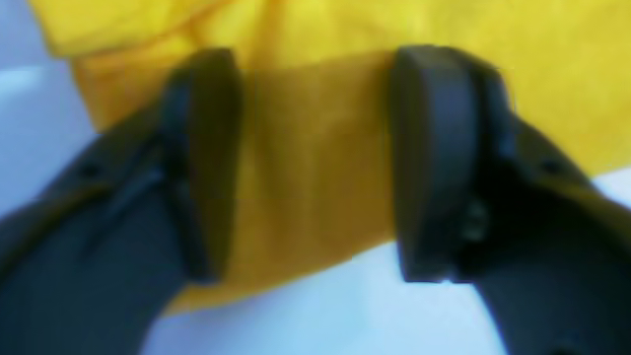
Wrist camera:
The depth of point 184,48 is 11.4 cm.
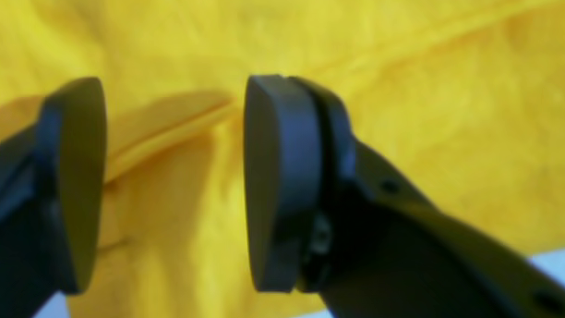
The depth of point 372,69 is 13.3 cm.
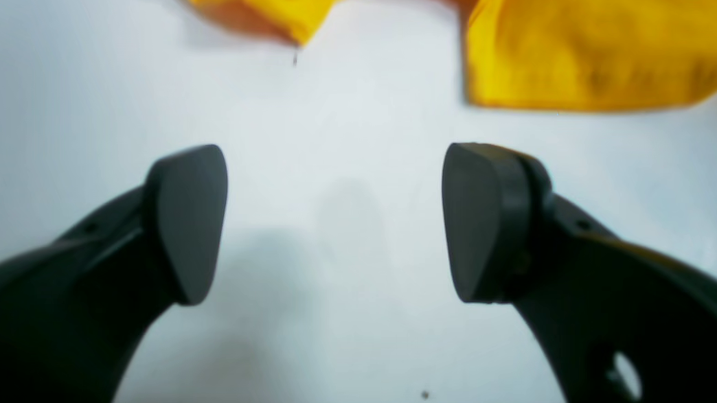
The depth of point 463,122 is 18.8 cm.
